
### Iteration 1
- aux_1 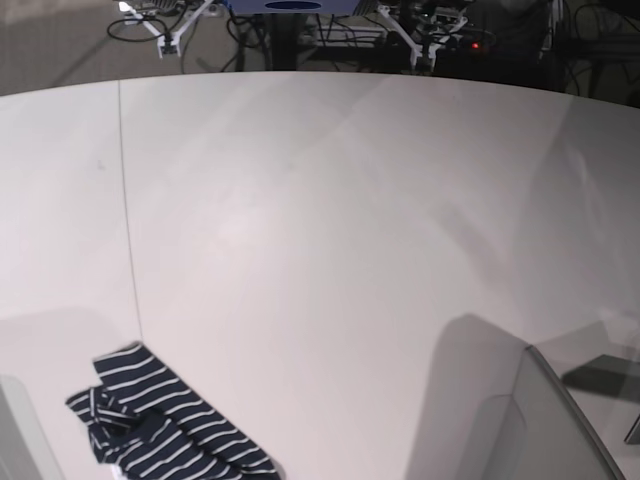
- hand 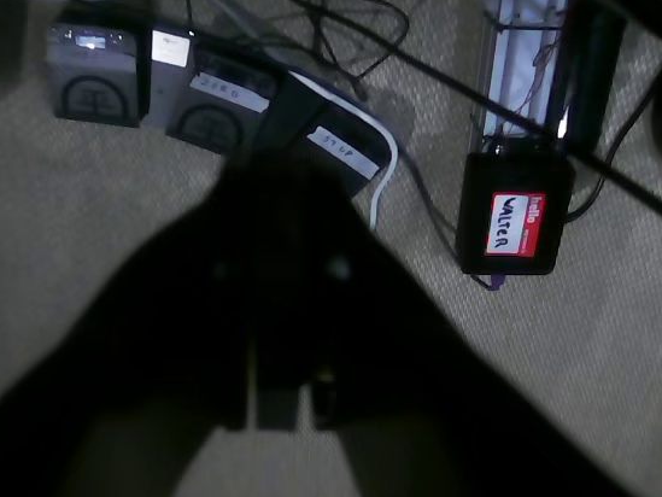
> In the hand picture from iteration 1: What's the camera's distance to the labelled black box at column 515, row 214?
689 millimetres.

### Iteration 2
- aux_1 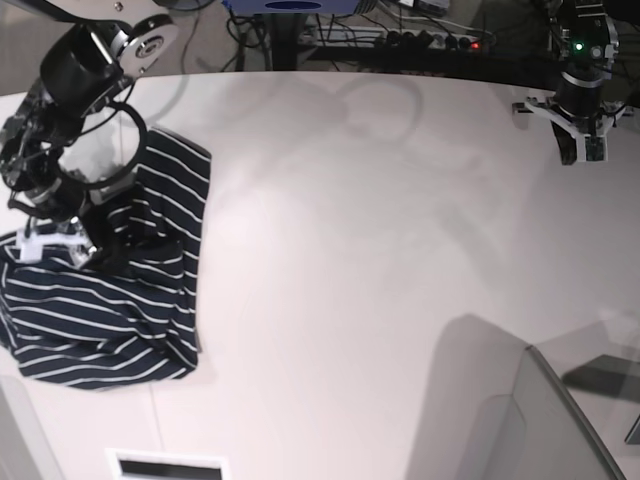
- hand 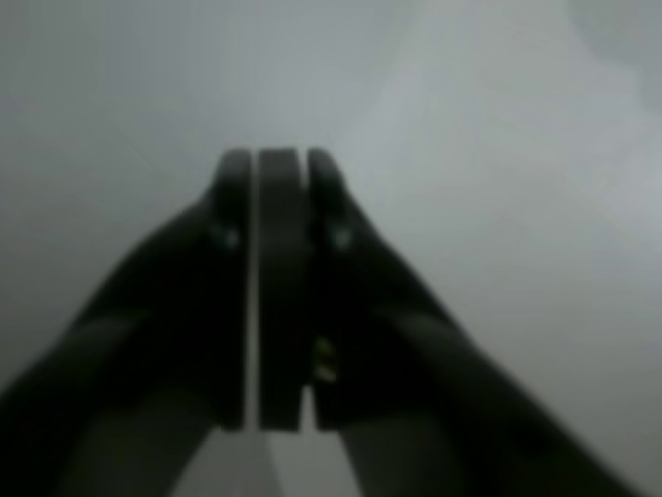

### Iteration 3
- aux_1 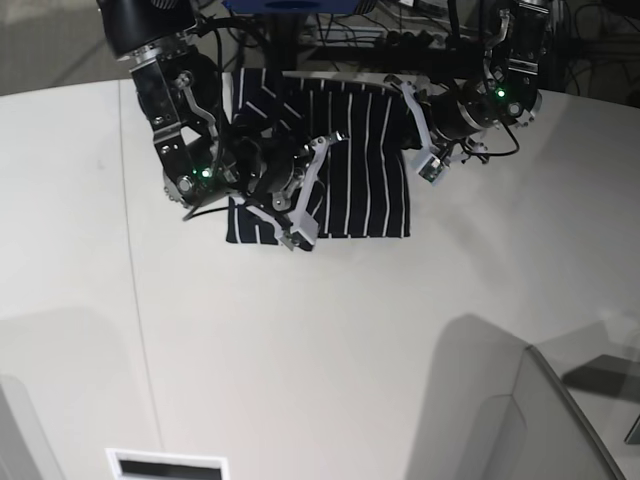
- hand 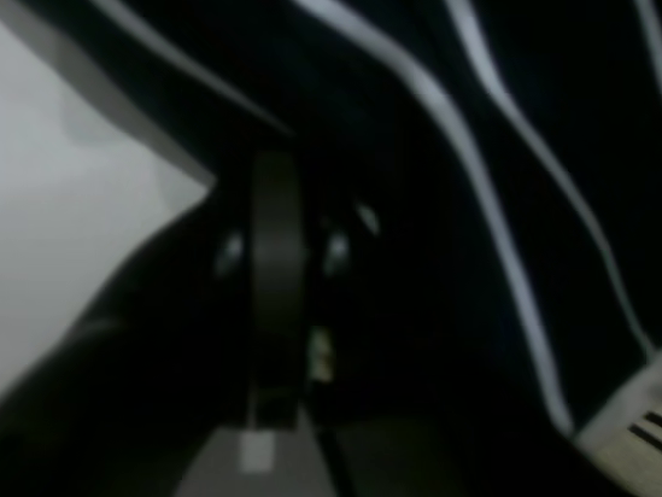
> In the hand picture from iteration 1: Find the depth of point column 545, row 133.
660 millimetres.
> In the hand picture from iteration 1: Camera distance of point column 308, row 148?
About 696 millimetres from the camera.
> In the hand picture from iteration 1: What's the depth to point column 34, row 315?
Point column 34, row 315 sits about 853 millimetres away.
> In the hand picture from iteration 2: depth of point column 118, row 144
I'd estimate 229 millimetres.
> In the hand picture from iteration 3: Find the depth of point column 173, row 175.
Maybe 110 millimetres.
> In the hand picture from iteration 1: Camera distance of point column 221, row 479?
978 millimetres or so.
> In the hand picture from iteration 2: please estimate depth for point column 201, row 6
About 231 millimetres.
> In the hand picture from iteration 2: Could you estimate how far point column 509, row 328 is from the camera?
195 millimetres, roughly.
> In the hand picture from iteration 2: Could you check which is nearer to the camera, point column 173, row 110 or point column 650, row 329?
Pretty sure it's point column 650, row 329.
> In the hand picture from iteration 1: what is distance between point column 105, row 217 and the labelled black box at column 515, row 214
It comes to 466 millimetres.
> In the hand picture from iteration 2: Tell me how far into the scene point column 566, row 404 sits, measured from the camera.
Looks like 190 millimetres.
